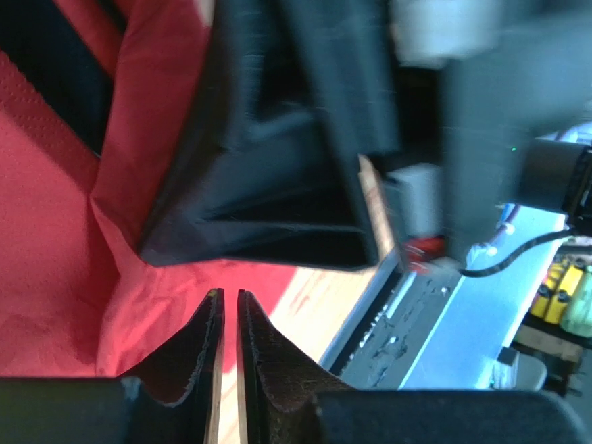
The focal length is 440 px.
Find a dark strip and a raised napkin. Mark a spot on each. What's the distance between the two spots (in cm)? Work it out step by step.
Dark strip: pixel (62, 71), depth ≈ 12.1 cm
Raised napkin: pixel (17, 254), depth ≈ 13.0 cm
Gap in the image plane ≈ 5.4 cm
Depth gap = 13.0 - 12.1 = 0.9 cm
Straight-line distance = √(gap in the image plane² + depth gap²) = √(5.4² + 0.9²) = 5.5 cm
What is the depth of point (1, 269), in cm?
12.8
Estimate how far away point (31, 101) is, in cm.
12.0
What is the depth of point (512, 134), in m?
0.072
